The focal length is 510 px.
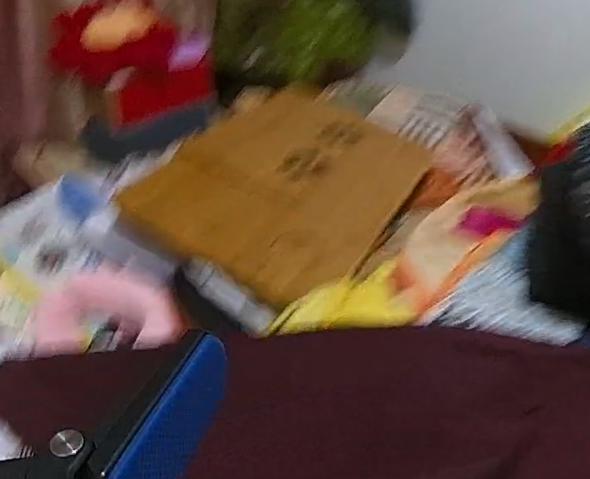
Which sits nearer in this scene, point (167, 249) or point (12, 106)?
point (167, 249)

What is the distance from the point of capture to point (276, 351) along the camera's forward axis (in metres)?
0.410

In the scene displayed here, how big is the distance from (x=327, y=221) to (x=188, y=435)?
23.46 inches

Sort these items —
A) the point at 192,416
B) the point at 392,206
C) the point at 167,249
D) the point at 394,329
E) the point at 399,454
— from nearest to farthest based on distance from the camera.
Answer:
the point at 192,416 < the point at 399,454 < the point at 394,329 < the point at 167,249 < the point at 392,206

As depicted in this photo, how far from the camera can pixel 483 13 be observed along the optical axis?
1.468 metres

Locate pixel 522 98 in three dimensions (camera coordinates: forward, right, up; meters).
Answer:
(1.512, 0.733, 0.464)

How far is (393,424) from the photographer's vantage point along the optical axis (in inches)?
13.52

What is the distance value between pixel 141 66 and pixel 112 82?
0.234ft

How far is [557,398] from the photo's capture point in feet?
1.118

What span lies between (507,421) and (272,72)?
55.21 inches

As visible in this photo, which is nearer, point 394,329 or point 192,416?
point 192,416

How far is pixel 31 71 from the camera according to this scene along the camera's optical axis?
1.257 meters

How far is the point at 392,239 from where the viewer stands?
28.94 inches

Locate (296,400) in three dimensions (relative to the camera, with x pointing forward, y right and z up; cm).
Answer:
(36.8, -0.3, -11.8)

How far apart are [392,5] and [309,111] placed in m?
0.841

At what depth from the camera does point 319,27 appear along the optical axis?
1.470 meters

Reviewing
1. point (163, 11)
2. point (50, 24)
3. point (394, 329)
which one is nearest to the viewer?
point (394, 329)

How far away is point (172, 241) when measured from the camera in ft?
2.055

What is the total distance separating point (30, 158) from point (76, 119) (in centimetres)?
28.0

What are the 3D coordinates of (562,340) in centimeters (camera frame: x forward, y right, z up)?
(39.5, 22.6, -9.3)

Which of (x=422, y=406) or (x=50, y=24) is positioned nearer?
(x=422, y=406)

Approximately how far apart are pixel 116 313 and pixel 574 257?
20.40 inches

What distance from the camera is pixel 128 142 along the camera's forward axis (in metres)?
1.002
